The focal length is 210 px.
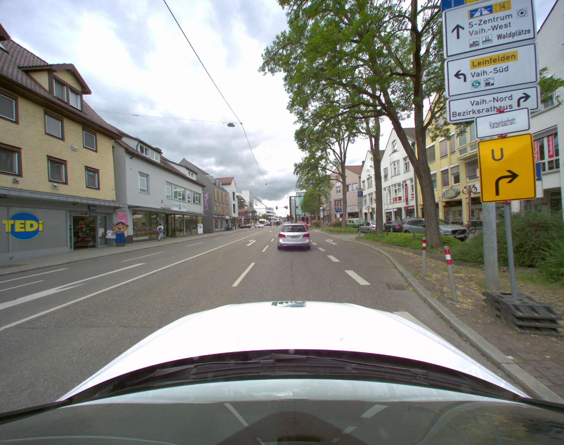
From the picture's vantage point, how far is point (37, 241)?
37.8ft

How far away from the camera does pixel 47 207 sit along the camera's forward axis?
12.1 meters

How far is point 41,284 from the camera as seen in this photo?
5.83m

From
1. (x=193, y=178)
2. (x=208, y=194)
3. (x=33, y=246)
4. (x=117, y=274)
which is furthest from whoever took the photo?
(x=208, y=194)

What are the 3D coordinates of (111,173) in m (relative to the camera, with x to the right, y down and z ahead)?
(-13.84, -3.73, 16.72)

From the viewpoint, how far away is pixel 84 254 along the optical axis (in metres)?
12.3

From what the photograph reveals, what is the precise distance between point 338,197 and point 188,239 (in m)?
43.4

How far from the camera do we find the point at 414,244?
9.80 m

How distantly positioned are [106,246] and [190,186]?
16024mm

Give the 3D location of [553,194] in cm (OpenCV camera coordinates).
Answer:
(2098, -210, 1654)

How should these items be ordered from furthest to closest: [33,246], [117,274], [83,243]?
[83,243] > [33,246] > [117,274]

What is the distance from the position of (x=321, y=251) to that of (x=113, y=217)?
54.5 ft

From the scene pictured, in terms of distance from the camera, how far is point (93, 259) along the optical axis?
1116cm

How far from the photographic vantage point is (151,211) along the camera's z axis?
21335 millimetres

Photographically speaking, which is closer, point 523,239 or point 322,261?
point 523,239

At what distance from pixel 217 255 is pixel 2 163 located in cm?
1165

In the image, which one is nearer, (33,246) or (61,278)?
(61,278)

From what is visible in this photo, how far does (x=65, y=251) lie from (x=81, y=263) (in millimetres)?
4903

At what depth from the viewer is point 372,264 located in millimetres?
7210

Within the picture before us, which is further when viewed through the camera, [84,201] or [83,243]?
[83,243]

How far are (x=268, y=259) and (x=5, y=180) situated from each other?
1362 cm

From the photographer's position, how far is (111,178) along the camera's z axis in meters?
16.7

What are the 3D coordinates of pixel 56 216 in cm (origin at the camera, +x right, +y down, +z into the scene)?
(-1367, -28, 1259)
